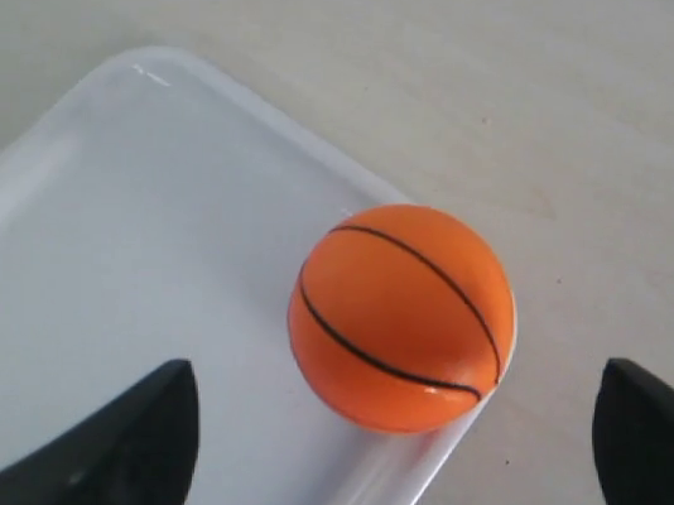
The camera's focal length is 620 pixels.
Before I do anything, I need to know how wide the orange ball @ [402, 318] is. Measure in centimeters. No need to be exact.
6
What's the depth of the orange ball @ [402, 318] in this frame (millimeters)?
143
